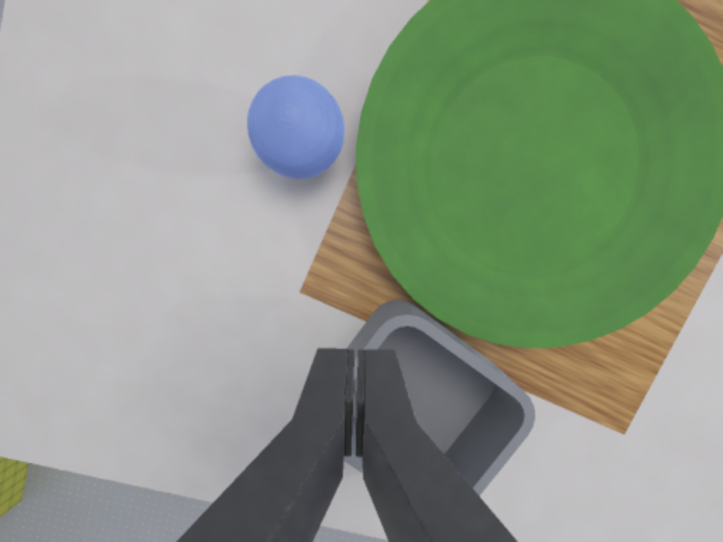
3D distance between the tray at (449, 393) and the ball at (295, 127): 202 mm
the spot at (182, 31) to the plate at (542, 163) dist: 253 mm
the spot at (648, 21)–the spot at (633, 357) distance: 223 mm
the ball at (295, 127)-to-tray at (449, 393) depth gap: 70 mm
the plate at (542, 163) camera distance: 237 mm
